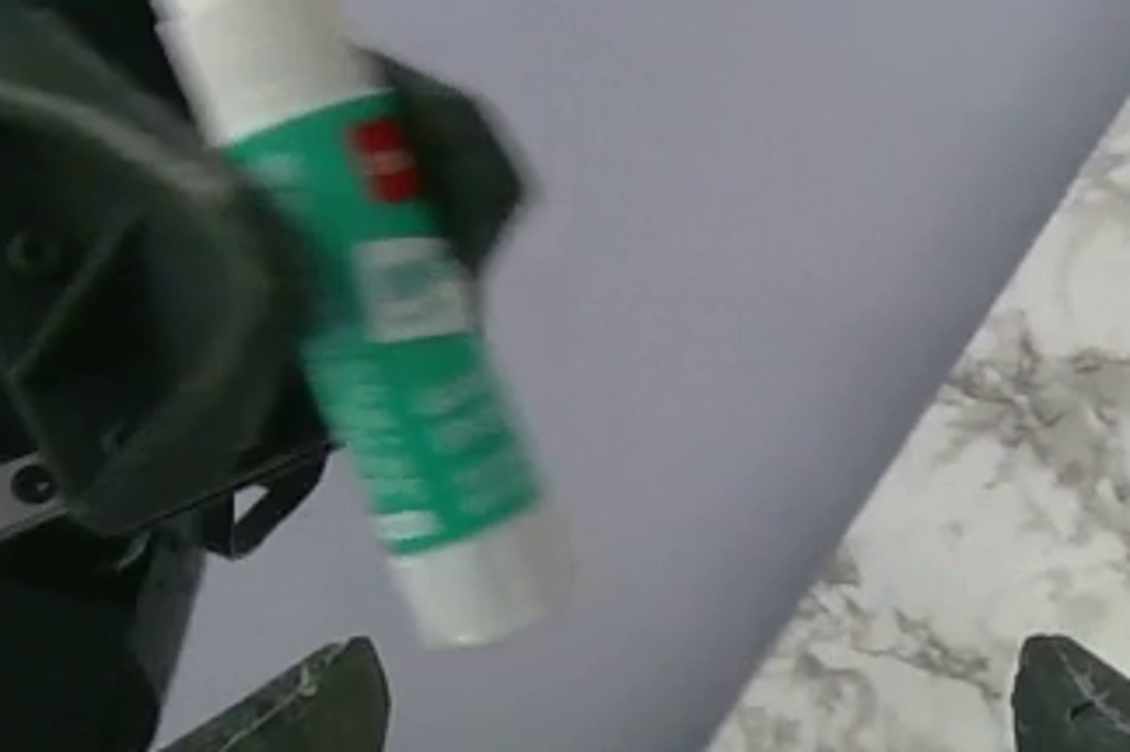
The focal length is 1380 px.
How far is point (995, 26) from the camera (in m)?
0.760
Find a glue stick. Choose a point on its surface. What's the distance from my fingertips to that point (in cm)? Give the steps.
Where the fingertips would meet: at (694, 672), depth: about 14.9 cm
Glue stick: at (274, 78), depth: about 13.8 cm
Forward = object depth - fingertip depth = 13.8 - 14.9 = -1.1 cm
Right of the fingertips: about -4.2 cm
Down from the fingertips: about -6.1 cm
Distance = sqrt(forward^2 + right^2 + down^2) = sqrt((-1.1)^2 + (-4.2)^2 + (-6.1)^2) = 7.5 cm
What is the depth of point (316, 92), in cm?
13.9
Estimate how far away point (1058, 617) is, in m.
0.582
